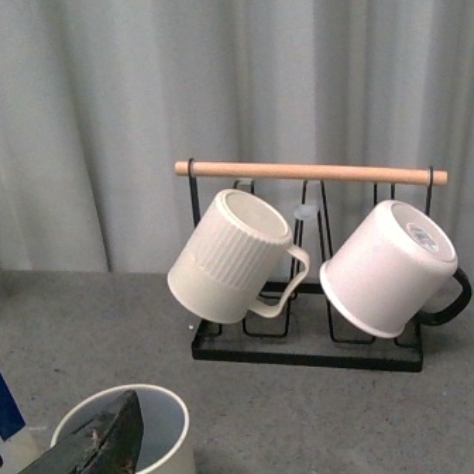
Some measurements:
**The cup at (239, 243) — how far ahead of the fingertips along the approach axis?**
0.340 m

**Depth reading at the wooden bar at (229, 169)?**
0.521 m

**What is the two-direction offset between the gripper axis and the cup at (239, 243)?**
Left: 0.073 m / down: 0.137 m

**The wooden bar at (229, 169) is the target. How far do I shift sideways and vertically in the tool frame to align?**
Left: 0.091 m / down: 0.104 m

